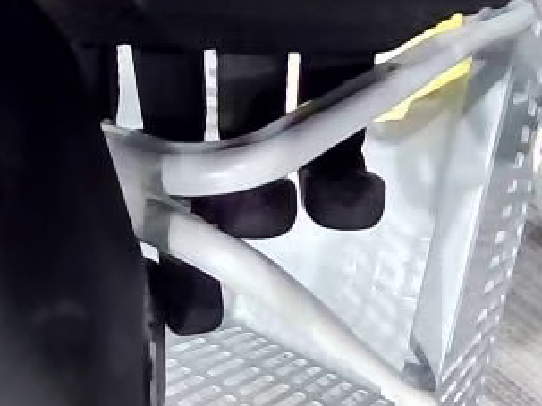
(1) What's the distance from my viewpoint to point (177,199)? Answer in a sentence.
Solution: Point (177,199) is at a depth of 8.9 cm.
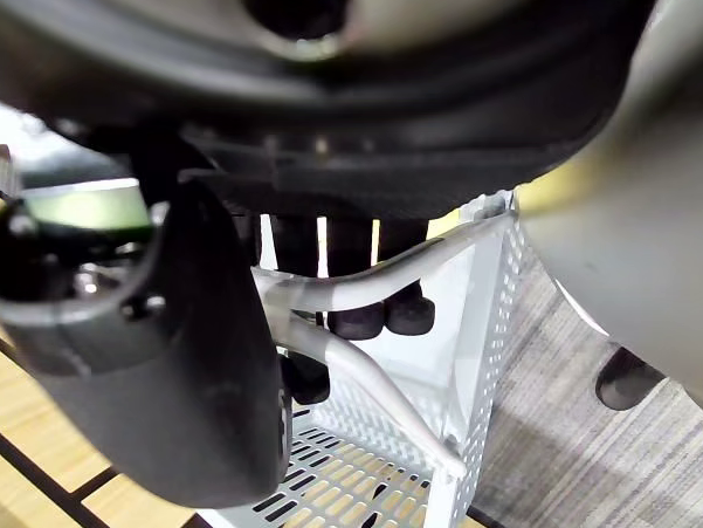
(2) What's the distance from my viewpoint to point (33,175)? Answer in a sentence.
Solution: Point (33,175) is at a depth of 4.4 cm.
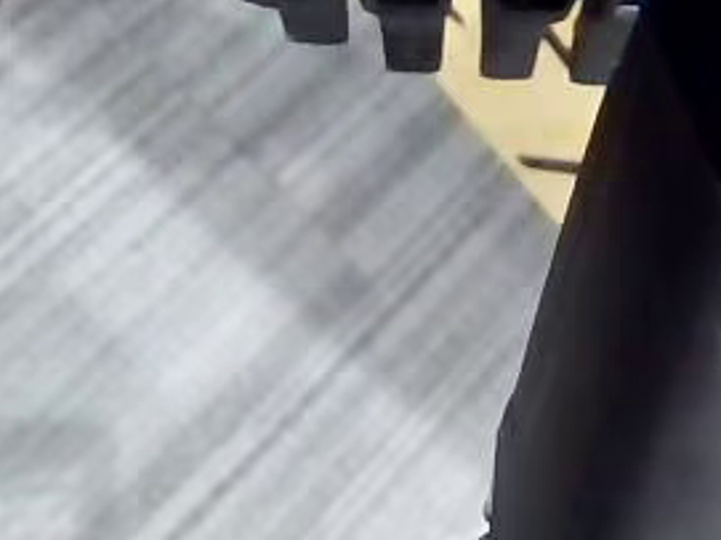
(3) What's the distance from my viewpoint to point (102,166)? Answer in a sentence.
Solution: Point (102,166) is at a depth of 65.3 cm.
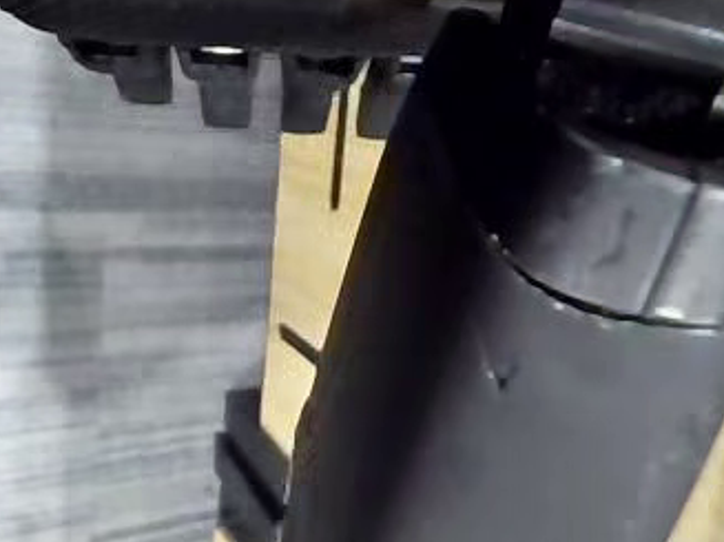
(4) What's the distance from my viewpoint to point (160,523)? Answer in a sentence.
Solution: Point (160,523) is at a depth of 84.3 cm.
